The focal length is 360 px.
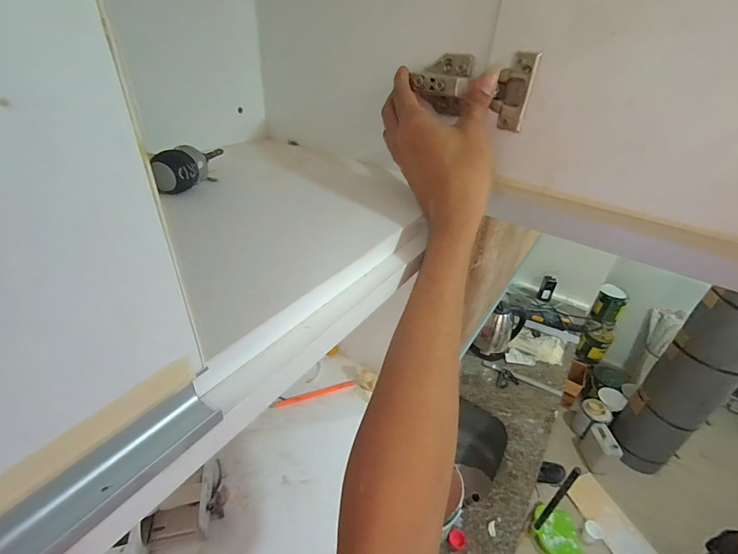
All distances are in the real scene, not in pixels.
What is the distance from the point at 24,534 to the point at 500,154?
394 mm

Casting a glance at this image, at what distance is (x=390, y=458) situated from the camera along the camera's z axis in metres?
0.247

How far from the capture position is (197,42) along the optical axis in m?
0.483

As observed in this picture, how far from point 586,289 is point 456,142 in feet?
6.671

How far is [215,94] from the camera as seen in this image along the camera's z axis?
51.4 centimetres

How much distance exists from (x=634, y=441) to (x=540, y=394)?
3.917 ft

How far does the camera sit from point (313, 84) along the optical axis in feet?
1.571

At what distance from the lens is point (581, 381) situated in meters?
2.474

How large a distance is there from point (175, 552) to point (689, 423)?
261.4 centimetres

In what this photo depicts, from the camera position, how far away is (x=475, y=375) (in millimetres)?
1560

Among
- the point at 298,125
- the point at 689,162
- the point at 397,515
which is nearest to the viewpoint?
the point at 397,515

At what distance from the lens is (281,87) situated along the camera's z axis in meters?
0.490

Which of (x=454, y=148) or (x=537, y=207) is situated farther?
(x=537, y=207)

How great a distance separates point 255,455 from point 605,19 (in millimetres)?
605

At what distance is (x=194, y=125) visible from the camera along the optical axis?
0.502 metres

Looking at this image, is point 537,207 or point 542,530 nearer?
point 537,207

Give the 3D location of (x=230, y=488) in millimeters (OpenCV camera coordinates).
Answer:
(-180, 273, 468)

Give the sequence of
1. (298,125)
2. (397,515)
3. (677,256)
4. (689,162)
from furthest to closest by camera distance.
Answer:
1. (298,125)
2. (677,256)
3. (689,162)
4. (397,515)

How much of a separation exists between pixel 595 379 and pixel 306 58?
9.072 ft

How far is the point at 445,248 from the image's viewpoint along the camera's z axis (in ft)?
0.915

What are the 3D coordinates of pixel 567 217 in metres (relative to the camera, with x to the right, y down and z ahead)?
(0.189, -0.057, 0.343)

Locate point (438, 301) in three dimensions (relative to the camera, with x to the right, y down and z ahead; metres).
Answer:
(0.053, 0.019, 0.275)

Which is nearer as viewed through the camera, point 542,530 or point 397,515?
point 397,515
